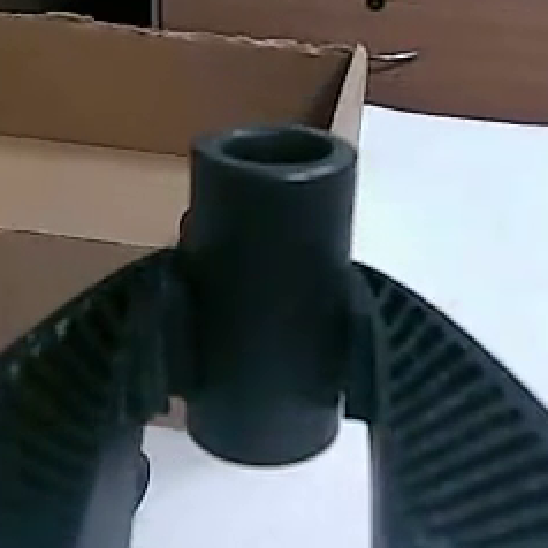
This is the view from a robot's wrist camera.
Would the short black cylindrical sleeve go between two walls 3cm apart?
A: No
B: Yes
Answer: B
What is the longest measurement of the short black cylindrical sleeve?
A: 6cm
B: 4cm
Answer: B
